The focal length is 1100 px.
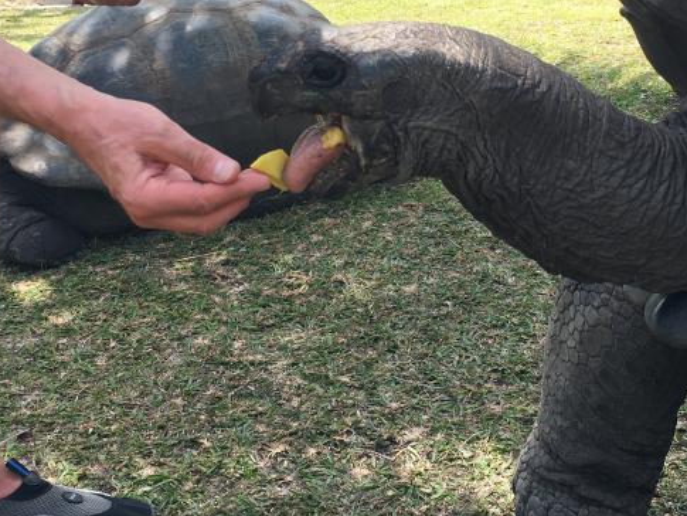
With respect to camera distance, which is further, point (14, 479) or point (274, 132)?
point (274, 132)

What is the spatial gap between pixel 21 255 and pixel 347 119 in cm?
213

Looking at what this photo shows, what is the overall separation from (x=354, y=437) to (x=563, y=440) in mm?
487

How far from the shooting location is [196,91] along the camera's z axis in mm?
3494

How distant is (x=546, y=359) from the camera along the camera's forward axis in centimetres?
186

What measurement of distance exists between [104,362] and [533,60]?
1.51m

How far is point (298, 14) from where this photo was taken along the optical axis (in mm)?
3851

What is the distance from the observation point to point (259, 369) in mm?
2469

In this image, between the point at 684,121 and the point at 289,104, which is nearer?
the point at 289,104

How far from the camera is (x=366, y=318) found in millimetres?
2692

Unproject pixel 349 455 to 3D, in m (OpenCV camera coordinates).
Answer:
(0.01, 0.37, 2.09)

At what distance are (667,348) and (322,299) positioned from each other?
4.19 ft

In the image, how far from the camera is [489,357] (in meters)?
2.46

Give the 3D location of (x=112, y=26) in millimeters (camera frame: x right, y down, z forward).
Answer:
(-775, -778, 3649)

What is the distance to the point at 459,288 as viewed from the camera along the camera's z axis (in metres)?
2.83

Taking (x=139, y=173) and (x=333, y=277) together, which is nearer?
(x=139, y=173)

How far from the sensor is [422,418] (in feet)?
7.25

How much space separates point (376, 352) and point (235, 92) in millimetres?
1349

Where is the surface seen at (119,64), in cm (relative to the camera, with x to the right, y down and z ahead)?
(-72, -62, 350)

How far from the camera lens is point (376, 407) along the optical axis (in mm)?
2257

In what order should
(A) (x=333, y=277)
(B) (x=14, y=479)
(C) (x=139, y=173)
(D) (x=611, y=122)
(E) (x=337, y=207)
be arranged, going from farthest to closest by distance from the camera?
1. (E) (x=337, y=207)
2. (A) (x=333, y=277)
3. (B) (x=14, y=479)
4. (D) (x=611, y=122)
5. (C) (x=139, y=173)

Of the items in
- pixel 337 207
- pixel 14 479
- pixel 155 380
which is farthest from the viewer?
pixel 337 207

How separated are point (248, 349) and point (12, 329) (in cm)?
65
